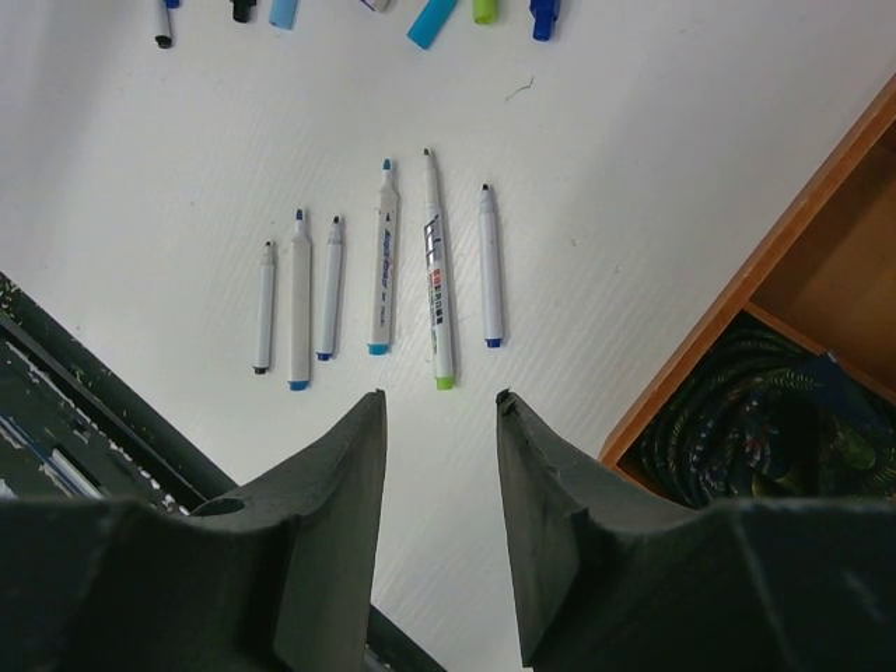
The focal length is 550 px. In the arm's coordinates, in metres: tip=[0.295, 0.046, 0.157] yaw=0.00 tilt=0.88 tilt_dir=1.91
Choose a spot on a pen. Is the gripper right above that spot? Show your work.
Pen: at (434, 234)
Where the gripper would land: (548, 349)
Error right in the picture ≈ -0.062 m
Error up in the picture ≈ 0.062 m
Picture right, in the arm's axes = (cos(yaw), sin(yaw)) = (cos(0.00), sin(0.00)) = (1.000, 0.000)
Picture up, in the arm's axes = (-sin(yaw), cos(yaw)) = (0.000, 1.000)
Move = error right × picture right + error up × picture up = -0.062 × (1.000, 0.000) + 0.062 × (0.000, 1.000) = (-0.062, 0.062) m
New position = tip + move = (0.295, 0.046) + (-0.062, 0.062) = (0.233, 0.108) m
Length of the move = √((-0.062)² + 0.062²) = 0.088 m
Lined up (within 0.02 m)? 0.088 ≥ 0.02, so no
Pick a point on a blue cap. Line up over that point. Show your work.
Blue cap: at (284, 20)
Where the gripper would land: (548, 349)
Error right in the picture ≈ -0.159 m
Error up in the picture ≈ 0.194 m
Picture right, in the arm's axes = (cos(yaw), sin(yaw)) = (cos(0.00), sin(0.00)) = (1.000, 0.000)
Picture up, in the arm's axes = (-sin(yaw), cos(yaw)) = (0.000, 1.000)
Move = error right × picture right + error up × picture up = -0.159 × (1.000, 0.000) + 0.194 × (0.000, 1.000) = (-0.159, 0.194) m
New position = tip + move = (0.295, 0.046) + (-0.159, 0.194) = (0.136, 0.240) m
Length of the move = √((-0.159)² + 0.194²) = 0.251 m
Lined up before moving (within 0.02 m)? 0.251 ≥ 0.02, so no
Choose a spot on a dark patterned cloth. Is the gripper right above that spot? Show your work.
Dark patterned cloth: at (766, 420)
Where the gripper would land: (548, 349)
Error right in the picture ≈ 0.091 m
Error up in the picture ≈ -0.015 m
Picture right, in the arm's axes = (cos(yaw), sin(yaw)) = (cos(0.00), sin(0.00)) = (1.000, 0.000)
Picture up, in the arm's axes = (-sin(yaw), cos(yaw)) = (0.000, 1.000)
Move = error right × picture right + error up × picture up = 0.091 × (1.000, 0.000) + (-0.015) × (0.000, 1.000) = (0.091, -0.015) m
New position = tip + move = (0.295, 0.046) + (0.091, -0.015) = (0.386, 0.031) m
Length of the move = √(0.091² + (-0.015)²) = 0.092 m
Lined up (within 0.02 m)? 0.092 ≥ 0.02, so no
